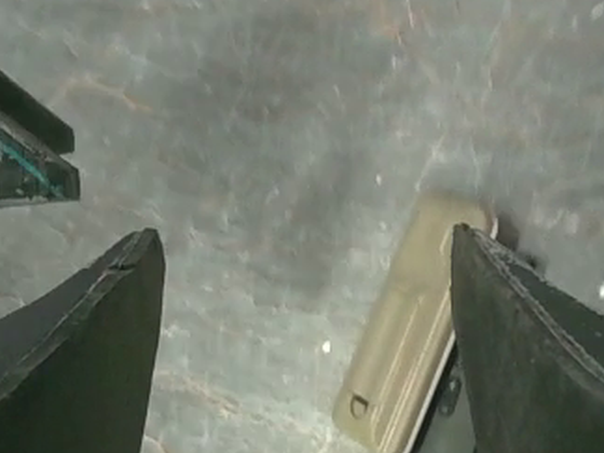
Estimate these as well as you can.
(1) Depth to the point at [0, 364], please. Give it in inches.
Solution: 3.4
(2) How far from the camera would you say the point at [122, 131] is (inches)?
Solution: 21.2
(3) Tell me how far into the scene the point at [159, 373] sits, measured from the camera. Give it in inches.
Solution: 19.5
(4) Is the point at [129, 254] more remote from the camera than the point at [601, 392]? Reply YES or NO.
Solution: YES
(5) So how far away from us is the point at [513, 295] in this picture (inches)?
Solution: 4.2
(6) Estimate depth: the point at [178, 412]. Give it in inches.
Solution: 19.1
